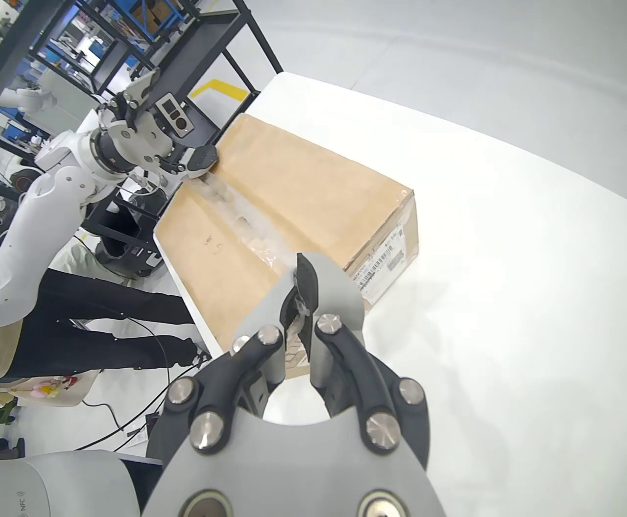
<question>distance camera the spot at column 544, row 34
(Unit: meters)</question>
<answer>0.923 meters</answer>
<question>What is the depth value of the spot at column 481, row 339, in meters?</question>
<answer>0.287 meters</answer>
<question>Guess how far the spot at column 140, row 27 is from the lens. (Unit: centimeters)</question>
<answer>249.3 centimeters</answer>
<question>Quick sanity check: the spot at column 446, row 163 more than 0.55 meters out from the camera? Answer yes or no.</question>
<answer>No</answer>
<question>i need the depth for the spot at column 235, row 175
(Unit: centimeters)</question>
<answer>31.9 centimeters</answer>
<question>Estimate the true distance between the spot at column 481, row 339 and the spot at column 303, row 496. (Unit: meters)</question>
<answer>0.320 meters</answer>
